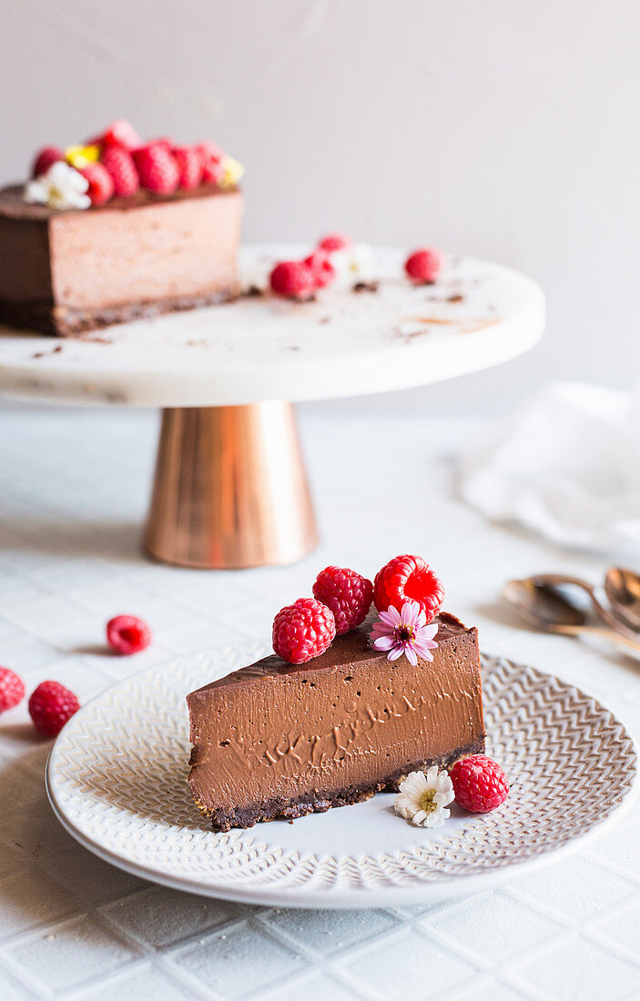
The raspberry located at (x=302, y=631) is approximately 2 cm in width.
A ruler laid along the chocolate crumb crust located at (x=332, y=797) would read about 9 cm.
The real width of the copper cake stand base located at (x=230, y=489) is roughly 8 cm.
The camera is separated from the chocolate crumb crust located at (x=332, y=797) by 58 cm.
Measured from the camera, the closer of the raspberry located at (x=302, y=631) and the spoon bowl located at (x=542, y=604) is the raspberry.
